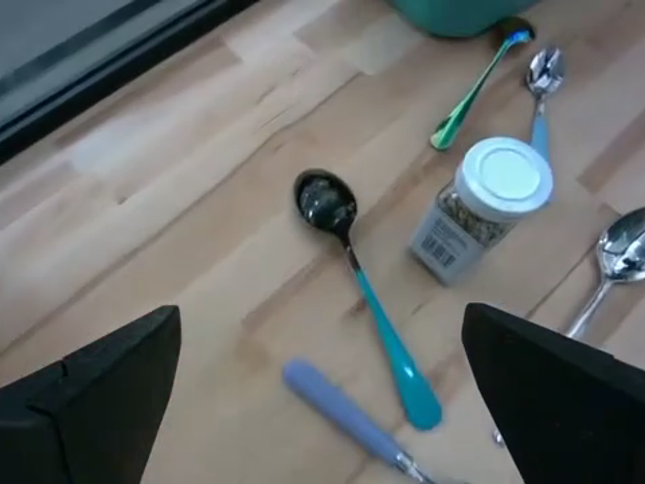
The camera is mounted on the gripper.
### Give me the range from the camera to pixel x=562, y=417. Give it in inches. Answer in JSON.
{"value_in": 3.1}

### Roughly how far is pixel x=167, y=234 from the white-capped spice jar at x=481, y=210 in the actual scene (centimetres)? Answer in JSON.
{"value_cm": 21.6}

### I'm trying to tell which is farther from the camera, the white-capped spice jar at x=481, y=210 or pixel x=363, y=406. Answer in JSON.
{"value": "pixel x=363, y=406"}

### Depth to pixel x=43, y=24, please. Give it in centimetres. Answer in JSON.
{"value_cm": 38.4}

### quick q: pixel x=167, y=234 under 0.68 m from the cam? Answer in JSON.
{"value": true}

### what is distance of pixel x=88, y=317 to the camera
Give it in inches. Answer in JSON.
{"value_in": 11.4}

